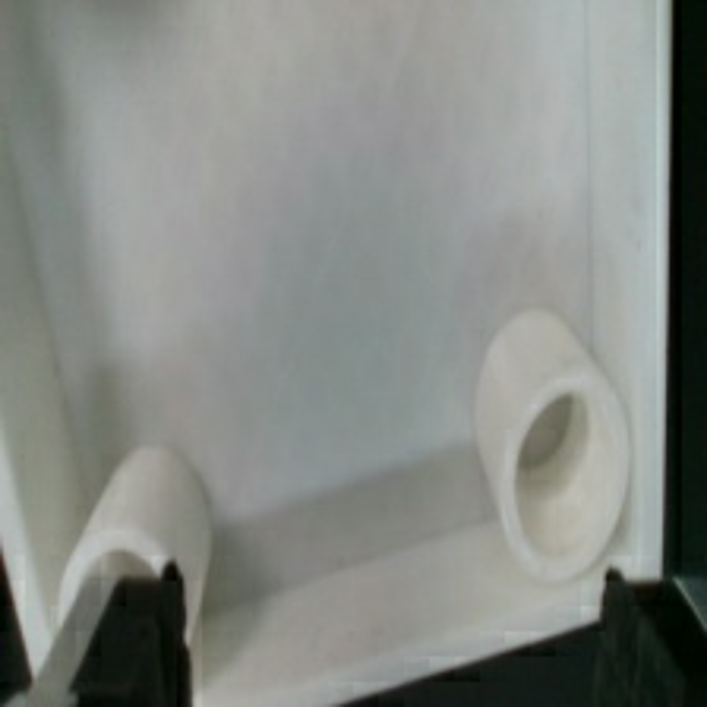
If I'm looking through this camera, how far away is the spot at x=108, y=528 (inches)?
4.9 inches
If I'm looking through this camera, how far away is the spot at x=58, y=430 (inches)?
5.5 inches
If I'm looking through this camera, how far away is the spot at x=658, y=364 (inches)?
5.1 inches
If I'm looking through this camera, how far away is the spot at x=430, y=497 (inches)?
6.1 inches
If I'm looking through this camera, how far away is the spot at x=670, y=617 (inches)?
2.9 inches
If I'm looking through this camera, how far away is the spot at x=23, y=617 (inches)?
4.9 inches
